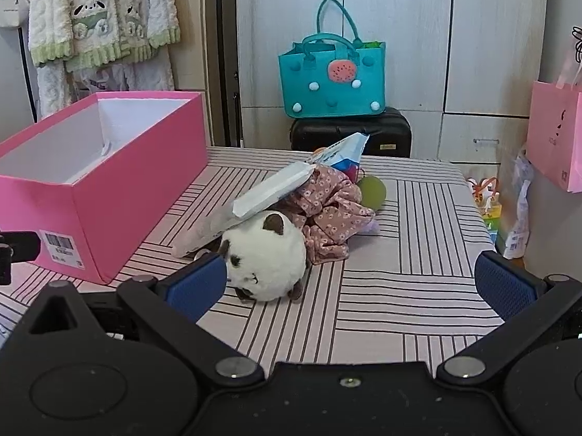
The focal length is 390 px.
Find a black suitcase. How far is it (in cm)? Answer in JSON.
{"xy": [389, 130], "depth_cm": 110.0}
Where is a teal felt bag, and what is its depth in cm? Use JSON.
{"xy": [329, 74], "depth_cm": 104.3}
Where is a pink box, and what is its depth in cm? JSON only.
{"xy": [89, 177], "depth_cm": 27.5}
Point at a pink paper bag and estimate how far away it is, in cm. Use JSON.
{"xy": [562, 107], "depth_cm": 93.0}
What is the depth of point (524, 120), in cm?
129.5
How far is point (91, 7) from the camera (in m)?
0.846
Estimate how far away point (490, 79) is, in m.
1.237
